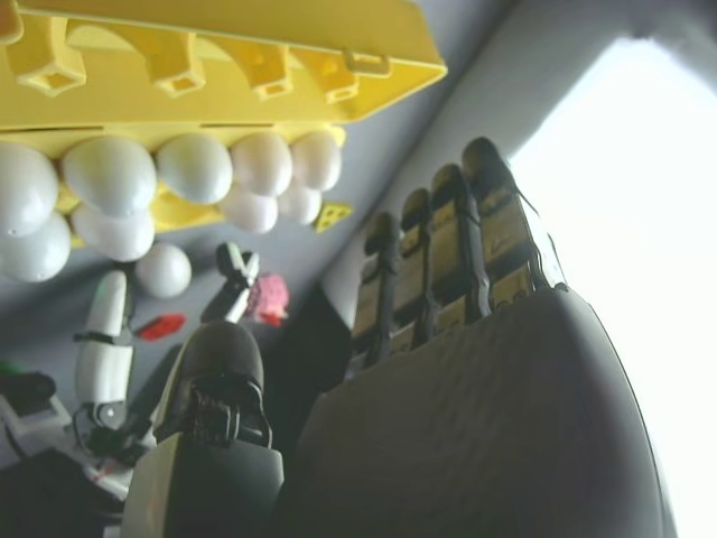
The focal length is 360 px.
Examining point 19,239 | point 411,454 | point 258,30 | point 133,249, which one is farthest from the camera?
point 133,249

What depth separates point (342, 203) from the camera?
16.12 inches

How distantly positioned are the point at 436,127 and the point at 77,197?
0.988 ft

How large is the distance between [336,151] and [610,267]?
270 millimetres

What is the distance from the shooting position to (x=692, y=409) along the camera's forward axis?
0.344 meters

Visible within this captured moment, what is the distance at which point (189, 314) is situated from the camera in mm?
434

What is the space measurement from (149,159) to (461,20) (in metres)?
0.237

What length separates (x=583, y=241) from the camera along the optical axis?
342 mm

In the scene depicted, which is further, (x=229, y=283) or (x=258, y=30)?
(x=229, y=283)

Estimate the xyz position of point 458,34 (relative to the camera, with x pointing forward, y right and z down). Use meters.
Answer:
(0.280, 0.061, -0.190)

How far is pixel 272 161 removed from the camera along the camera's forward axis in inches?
8.64

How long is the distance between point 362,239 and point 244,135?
0.302m

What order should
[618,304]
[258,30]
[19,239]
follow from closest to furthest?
[258,30]
[19,239]
[618,304]

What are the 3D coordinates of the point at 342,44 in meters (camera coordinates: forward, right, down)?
(0.145, -0.015, -0.094)

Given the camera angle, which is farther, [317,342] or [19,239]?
[317,342]

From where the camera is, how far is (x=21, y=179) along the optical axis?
14.7 cm

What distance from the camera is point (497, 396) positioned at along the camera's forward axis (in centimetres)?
6.1

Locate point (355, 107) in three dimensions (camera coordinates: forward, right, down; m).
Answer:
(0.240, -0.016, -0.114)

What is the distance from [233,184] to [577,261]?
1.029ft

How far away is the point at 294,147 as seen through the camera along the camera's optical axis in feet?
0.792

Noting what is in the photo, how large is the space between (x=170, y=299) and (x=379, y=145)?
26.7 cm

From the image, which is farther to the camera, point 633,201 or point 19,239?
point 633,201

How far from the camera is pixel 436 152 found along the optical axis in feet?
1.227
